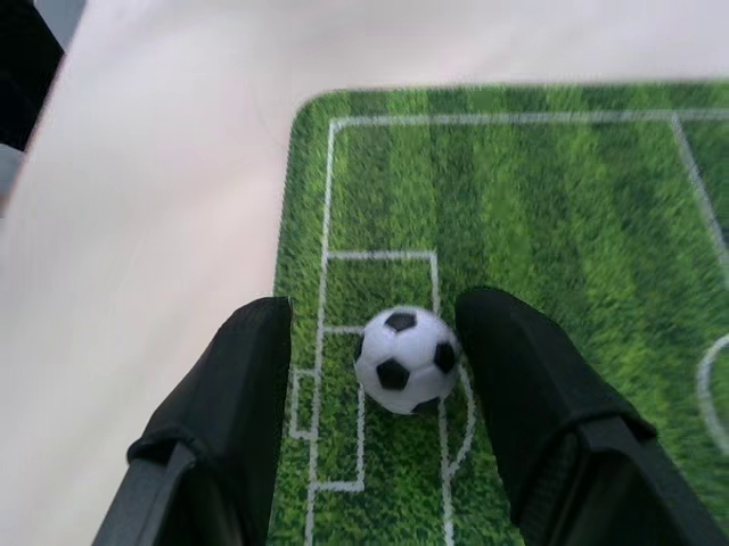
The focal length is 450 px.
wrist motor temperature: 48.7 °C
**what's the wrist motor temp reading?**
The wrist motor temperature reads 48.7 °C.

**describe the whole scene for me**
Two dark gripper fingers are on either side of a small black and white soccer ball. The ball is on a green mat printed with white soccer field lines, which lies on a pale surface. A dark object is partly visible in the top left corner.

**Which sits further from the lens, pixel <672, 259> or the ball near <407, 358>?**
Pixel <672, 259> sits farther back.

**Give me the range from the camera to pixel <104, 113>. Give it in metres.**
That's 0.157 metres.

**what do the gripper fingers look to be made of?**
They look like a dark, matte rubber or plastic.

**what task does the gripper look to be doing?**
Picking up or placing a mini ball

